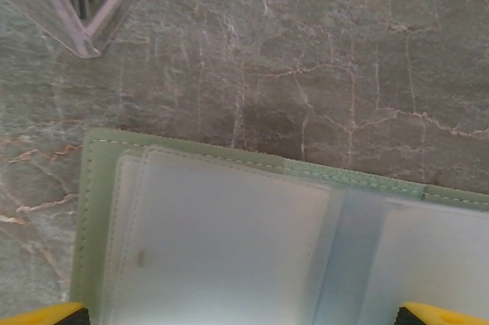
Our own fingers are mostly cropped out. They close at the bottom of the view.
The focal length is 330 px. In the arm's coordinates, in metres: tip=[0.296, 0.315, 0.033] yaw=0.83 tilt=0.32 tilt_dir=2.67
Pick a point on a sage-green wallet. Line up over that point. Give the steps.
Sage-green wallet: at (237, 273)
Spot straight below the gripper: (243, 306)
Error right in the image: about -0.002 m
Error up in the image: about 0.011 m
Image right, in the arm's axes = (cos(yaw), sin(yaw)) = (cos(0.83), sin(0.83)) = (0.675, 0.738)
Image up, in the arm's axes = (-sin(yaw), cos(yaw)) = (-0.738, 0.675)
Move = error right * image right + error up * image up = -0.002 * (0.675, 0.738) + 0.011 * (-0.738, 0.675) = (-0.009, 0.006) m
Goal = tip + move = (0.296, 0.315) + (-0.009, 0.006) = (0.287, 0.321) m
Distance to move = sqrt((-0.009)^2 + 0.006^2) = 0.011 m
Lined up to begin with (within 0.02 m)? 0.011 < 0.02, so yes
